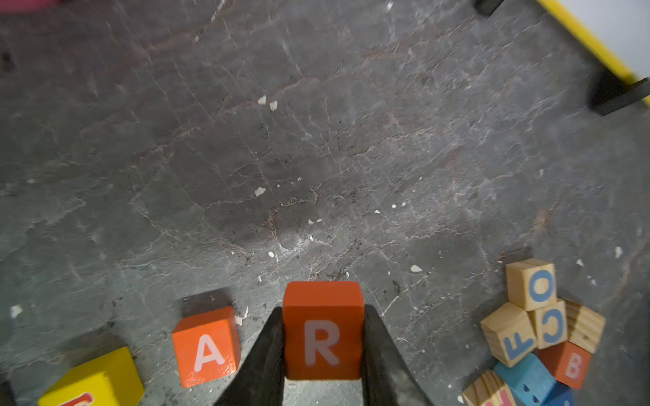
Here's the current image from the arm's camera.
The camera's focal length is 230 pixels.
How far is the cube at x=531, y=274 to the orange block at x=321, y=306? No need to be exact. It's about 18 cm.
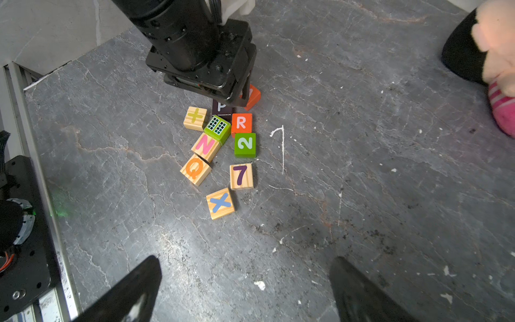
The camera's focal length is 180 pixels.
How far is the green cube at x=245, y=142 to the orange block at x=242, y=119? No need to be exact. It's about 3 cm.
